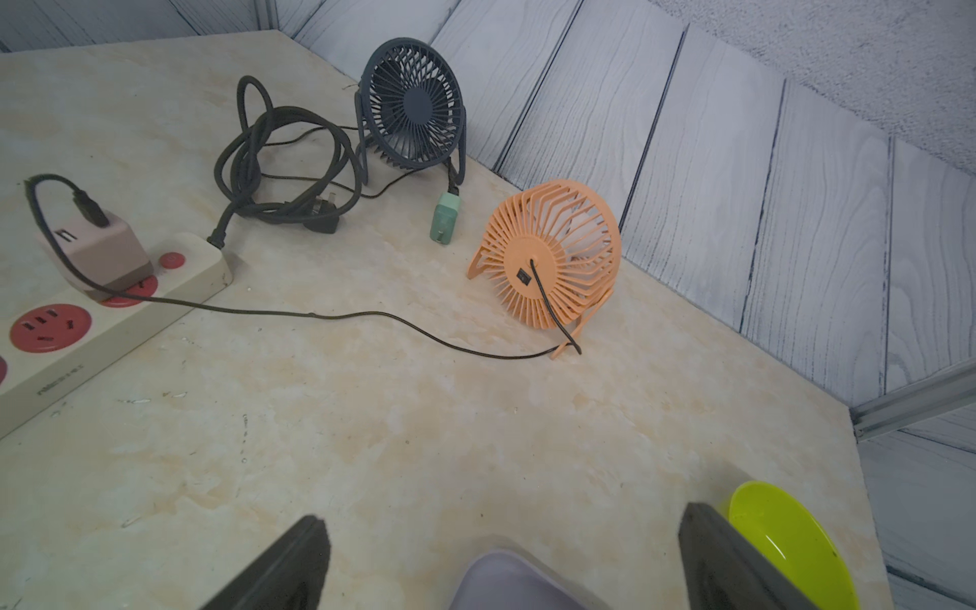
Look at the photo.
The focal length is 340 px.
position of the pink adapter wrt camera, x right, y down, z forward, units mm?
Answer:
(-248, -47, 219)
What is the 3D position of the orange desk fan relative to the camera, given as x, y, z in mm with axes x right, y down, z forward?
Answer:
(65, -62, 318)
